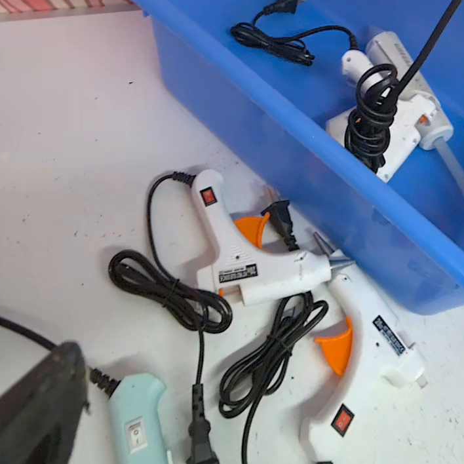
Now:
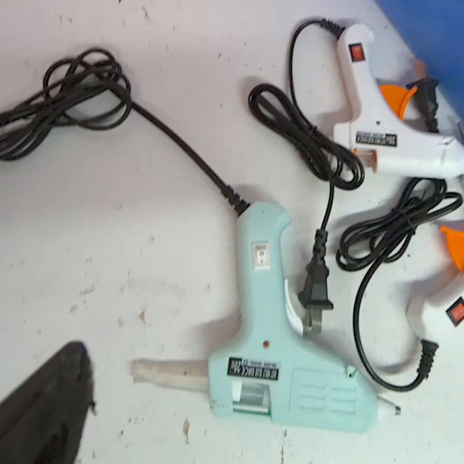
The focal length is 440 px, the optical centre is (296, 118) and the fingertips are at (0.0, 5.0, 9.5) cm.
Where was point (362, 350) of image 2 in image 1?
out of view
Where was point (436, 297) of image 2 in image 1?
[321, 412]
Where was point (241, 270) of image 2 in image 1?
[119, 459]
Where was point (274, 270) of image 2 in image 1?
[153, 445]
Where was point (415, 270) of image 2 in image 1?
[301, 391]
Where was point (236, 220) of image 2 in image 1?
[108, 405]
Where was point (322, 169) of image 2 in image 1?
[191, 319]
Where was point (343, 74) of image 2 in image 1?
[201, 218]
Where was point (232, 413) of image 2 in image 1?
out of view
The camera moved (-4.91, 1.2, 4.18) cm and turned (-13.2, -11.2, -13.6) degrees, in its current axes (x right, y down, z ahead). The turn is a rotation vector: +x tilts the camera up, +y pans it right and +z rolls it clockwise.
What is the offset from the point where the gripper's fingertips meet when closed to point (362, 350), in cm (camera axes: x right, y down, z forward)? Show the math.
In image 1: out of view, so can't triangulate
Depth ≈ 26.3 cm
Right of the camera ≈ 4.0 cm
Down from the camera ≈ 13.0 cm
Offset = (right, down, depth) - fingertips = (4.0, 13.0, 26.3) - (0.0, 5.0, 9.5) = (4.0, 8.0, 16.8) cm
Is that point where the fingertips would close? no
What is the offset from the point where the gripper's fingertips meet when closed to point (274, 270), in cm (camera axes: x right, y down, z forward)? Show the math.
In image 1: (153, 445)
Lens distortion: small
With the camera's turn undone = (153, 445) rotated by (13.2, 11.2, 13.6) degrees = (205, 273)
Disparity in x = 205 - 274 = -69 px
Pixels from centre = 205 - 296 = -91 px
Depth = (focal length * move right - pixels from centre * move ahead) / disparity = (440 * (-4.91) - (-91) * 4.18) / (-69) = (-2160.4 - (-380.38)) / (-69) = -1780.02 / (-69) = 25.8 cm
Right of the camera ≈ -1.2 cm
Down from the camera ≈ 8.3 cm
Offset = (right, down, depth) - fingertips = (-1.2, 8.3, 25.8) - (0.0, 5.0, 9.5) = (-1.2, 3.3, 16.3) cm
Is that point where the fingertips would close? no
